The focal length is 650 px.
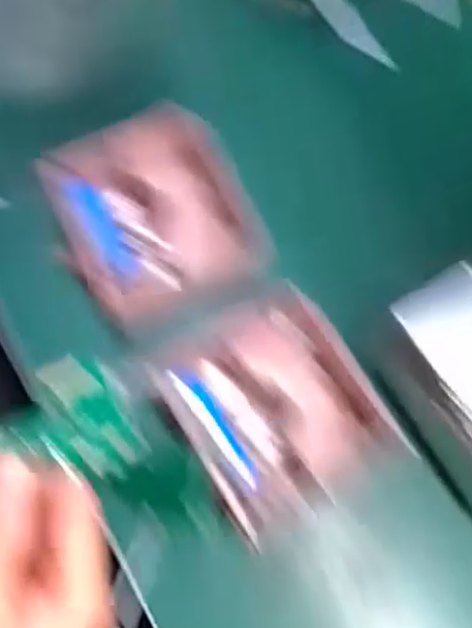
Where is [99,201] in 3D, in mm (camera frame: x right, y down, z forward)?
(-90, -74, 411)

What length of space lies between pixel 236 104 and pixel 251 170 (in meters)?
0.104

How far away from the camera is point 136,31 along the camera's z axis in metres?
0.448

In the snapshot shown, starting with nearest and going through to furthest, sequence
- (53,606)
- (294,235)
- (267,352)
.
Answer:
(53,606) → (267,352) → (294,235)

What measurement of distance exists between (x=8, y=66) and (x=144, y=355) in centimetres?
26.9

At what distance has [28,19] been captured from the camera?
43.2cm

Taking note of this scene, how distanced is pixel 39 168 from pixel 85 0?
119mm

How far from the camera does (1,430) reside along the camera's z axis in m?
0.257

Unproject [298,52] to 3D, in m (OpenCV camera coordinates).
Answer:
(0.049, -0.208, 0.506)

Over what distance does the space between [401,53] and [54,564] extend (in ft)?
1.540

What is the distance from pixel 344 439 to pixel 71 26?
33.3 cm

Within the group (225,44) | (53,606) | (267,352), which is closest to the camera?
(53,606)

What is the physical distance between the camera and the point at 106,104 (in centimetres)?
53.6

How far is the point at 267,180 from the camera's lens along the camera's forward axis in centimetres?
67.4

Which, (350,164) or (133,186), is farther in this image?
(350,164)

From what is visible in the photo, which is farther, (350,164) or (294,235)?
(294,235)

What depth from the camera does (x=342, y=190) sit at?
684mm

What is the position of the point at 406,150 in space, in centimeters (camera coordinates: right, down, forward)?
(16.4, -16.1, 63.8)

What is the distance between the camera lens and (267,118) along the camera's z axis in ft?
1.934

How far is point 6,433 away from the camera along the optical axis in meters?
0.257

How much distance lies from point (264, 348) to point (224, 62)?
25.0cm

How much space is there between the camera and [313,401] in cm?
38.3
